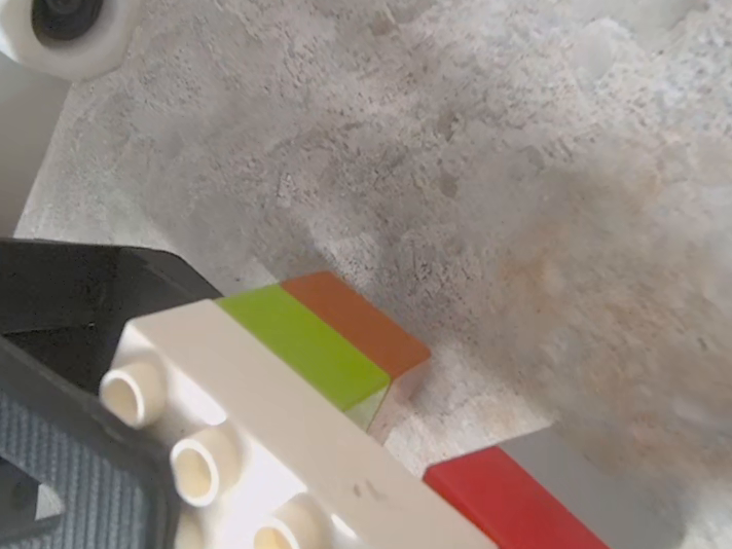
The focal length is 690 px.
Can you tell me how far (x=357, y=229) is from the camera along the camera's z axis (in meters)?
0.19

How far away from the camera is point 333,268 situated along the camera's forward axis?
19.4cm

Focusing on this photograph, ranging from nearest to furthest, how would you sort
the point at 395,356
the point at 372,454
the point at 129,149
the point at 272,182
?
the point at 372,454 → the point at 395,356 → the point at 272,182 → the point at 129,149

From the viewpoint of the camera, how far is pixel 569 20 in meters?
0.14

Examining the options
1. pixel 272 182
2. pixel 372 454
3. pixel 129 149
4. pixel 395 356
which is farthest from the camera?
pixel 129 149

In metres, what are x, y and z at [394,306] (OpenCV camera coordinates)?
(0.008, 0.008, 0.176)

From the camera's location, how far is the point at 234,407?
10.3cm

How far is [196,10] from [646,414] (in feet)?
0.65

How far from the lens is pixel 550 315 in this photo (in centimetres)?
14.3

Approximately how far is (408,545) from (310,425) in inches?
0.90

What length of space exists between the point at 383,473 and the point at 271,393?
2.1 cm

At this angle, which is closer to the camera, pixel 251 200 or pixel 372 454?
pixel 372 454

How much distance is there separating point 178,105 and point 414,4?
0.12m

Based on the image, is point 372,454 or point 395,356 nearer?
point 372,454

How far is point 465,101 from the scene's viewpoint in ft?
0.52

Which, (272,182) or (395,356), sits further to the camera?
(272,182)

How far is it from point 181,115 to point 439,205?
0.13 metres

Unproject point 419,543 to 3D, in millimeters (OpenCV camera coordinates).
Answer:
(7, 32, 90)

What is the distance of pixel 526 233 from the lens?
0.482 ft

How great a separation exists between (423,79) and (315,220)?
0.05m

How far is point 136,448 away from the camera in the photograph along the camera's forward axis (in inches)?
4.13

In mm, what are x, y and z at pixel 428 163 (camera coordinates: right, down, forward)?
(16, -25, 168)

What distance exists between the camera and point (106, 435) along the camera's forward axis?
0.349 ft
